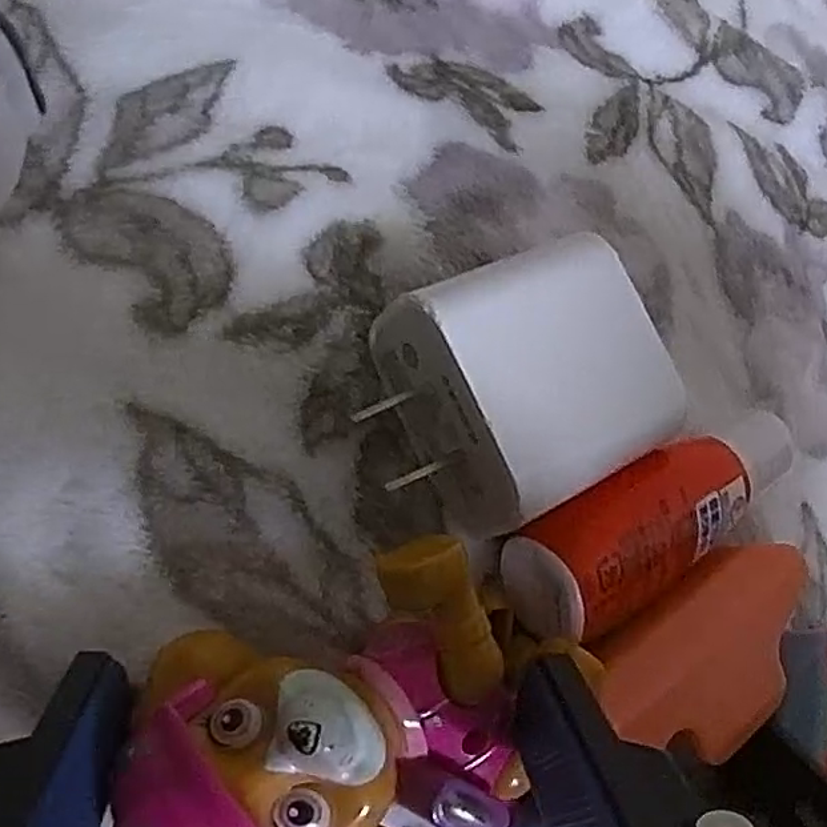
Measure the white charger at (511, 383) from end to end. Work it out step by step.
Real size ≈ 3.9 cm
Endpoints: (458, 276), (568, 497)
Size in pixels = sqrt((568 - 458)^2 + (497 - 276)^2) = 247 px
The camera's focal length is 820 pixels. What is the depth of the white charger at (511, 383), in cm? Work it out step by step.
Depth = focal length * real size / size in pixels = 820 * 3.9 / 247 = 12.9 cm
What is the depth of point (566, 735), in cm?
9.1
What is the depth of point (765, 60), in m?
0.202
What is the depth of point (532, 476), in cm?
12.1
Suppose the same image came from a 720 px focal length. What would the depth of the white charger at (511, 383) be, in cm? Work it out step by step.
Depth = focal length * real size / size in pixels = 720 * 3.9 / 247 = 11.4 cm
